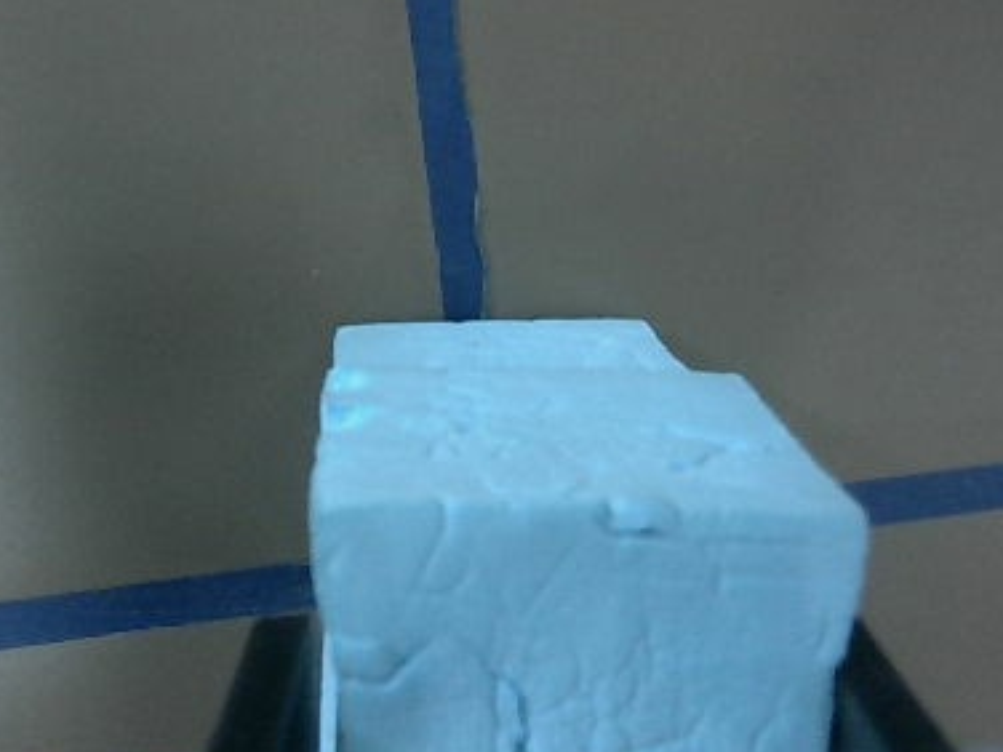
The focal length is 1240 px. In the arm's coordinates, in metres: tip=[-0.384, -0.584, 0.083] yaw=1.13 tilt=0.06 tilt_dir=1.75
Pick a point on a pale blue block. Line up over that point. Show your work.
Pale blue block: at (582, 657)
Where the gripper would land: (551, 675)
Error right in the image ≈ 0.002 m
Error up in the image ≈ 0.010 m
Image right, in the arm's axes = (cos(yaw), sin(yaw)) = (cos(1.13), sin(1.13)) = (0.427, 0.904)
Image up, in the arm's axes = (-sin(yaw), cos(yaw)) = (-0.904, 0.427)
Move = error right · image right + error up · image up = 0.002 · (0.427, 0.904) + 0.010 · (-0.904, 0.427) = (-0.008, 0.006) m
Goal = tip + move = (-0.384, -0.584) + (-0.008, 0.006) = (-0.392, -0.578) m
Length of the move = √((-0.008)² + 0.006²) = 0.010 m
Lined up to begin with (within 0.02 m)? 0.010 < 0.02, so yes
